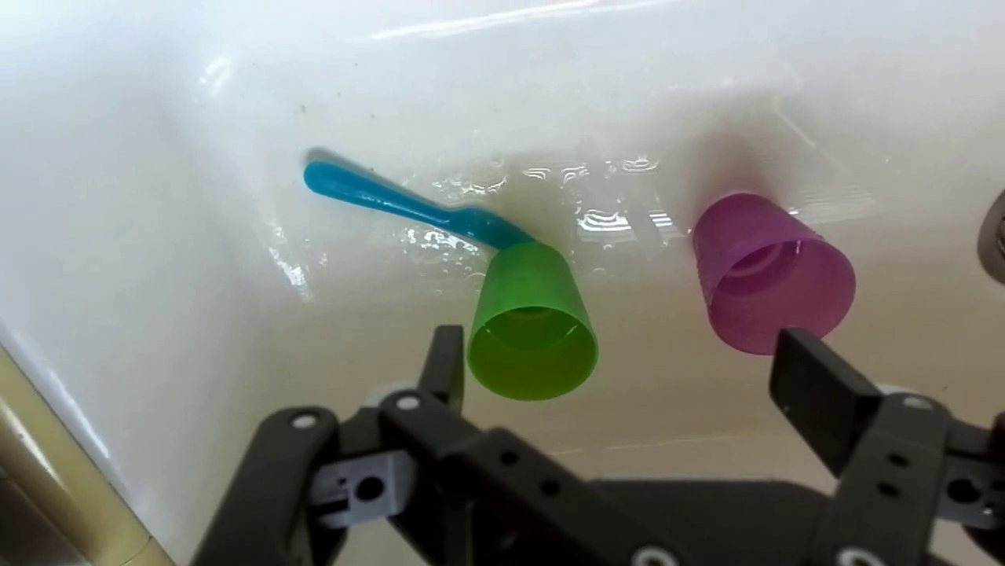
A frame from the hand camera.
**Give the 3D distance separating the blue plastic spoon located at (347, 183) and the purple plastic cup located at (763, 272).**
The distance is about 27.2 cm.

